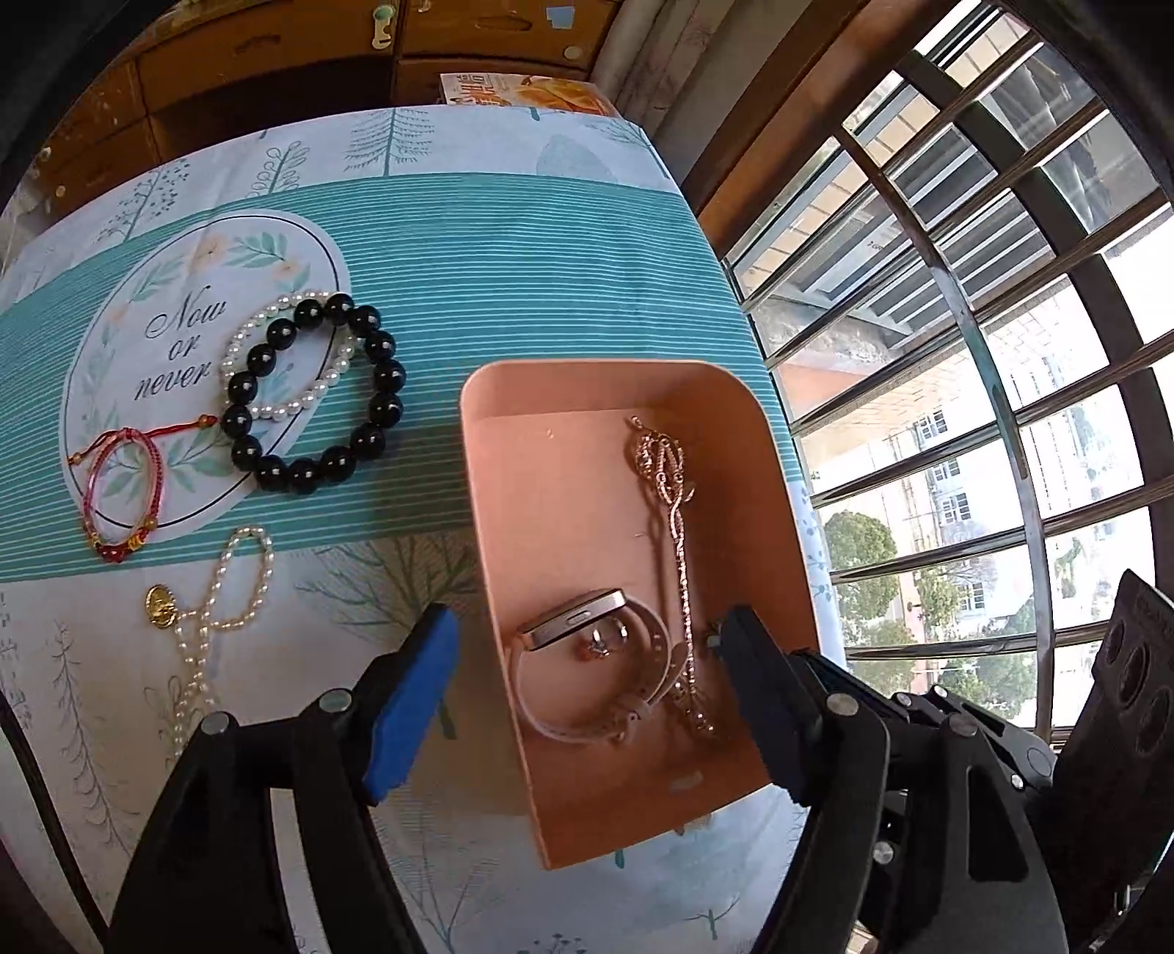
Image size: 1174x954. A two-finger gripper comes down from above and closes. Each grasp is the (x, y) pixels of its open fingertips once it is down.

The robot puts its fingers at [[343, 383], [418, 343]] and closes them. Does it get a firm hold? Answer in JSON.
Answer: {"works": true}

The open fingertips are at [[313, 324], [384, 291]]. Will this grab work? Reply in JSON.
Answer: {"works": false, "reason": "finger_hits_object"}

